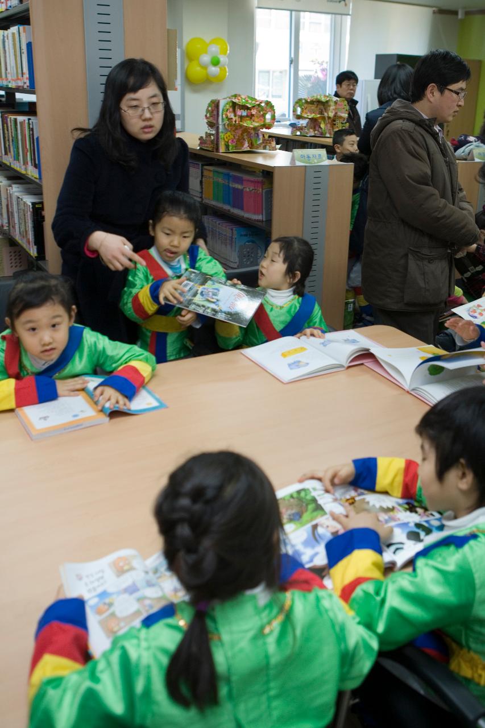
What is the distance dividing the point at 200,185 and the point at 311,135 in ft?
5.01

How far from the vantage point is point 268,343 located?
2.12 m

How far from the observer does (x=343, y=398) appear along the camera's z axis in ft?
5.82

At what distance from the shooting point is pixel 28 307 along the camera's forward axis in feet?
5.45

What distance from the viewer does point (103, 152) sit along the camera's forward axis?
2.14m

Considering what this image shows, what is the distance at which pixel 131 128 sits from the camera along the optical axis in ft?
6.94

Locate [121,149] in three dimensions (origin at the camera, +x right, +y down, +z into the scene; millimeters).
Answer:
(-400, -707, 2119)

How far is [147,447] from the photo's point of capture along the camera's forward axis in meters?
1.50

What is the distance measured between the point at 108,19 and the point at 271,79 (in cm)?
751

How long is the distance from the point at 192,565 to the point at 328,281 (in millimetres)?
3060

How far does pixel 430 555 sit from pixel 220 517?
17.4 inches

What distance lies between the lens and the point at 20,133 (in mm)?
3865

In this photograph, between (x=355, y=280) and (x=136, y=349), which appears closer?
(x=136, y=349)

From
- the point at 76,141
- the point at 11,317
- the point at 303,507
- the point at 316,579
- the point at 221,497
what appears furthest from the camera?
the point at 76,141

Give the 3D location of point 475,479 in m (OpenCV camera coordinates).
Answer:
(0.39, 0.19, 1.08)

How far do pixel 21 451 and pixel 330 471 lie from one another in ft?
2.32

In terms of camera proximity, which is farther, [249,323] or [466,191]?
[466,191]

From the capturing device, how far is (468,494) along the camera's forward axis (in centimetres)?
111

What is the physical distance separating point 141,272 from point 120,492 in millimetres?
1095

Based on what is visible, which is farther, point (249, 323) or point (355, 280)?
point (355, 280)

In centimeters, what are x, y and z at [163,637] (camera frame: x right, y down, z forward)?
(-10, 34, 79)

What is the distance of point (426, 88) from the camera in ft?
8.20

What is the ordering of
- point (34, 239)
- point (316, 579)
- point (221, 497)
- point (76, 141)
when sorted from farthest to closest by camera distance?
point (34, 239)
point (76, 141)
point (316, 579)
point (221, 497)
